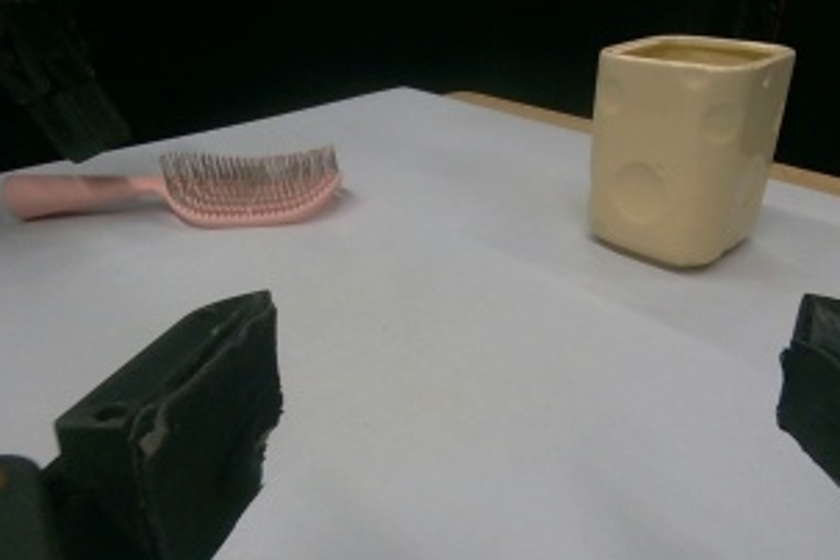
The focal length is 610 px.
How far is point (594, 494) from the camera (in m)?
0.205
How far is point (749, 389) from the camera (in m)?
0.248
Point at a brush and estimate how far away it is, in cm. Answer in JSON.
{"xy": [220, 189], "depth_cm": 41.7}
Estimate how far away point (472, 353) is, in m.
0.276
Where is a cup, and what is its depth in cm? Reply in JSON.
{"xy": [691, 90], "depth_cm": 28.2}
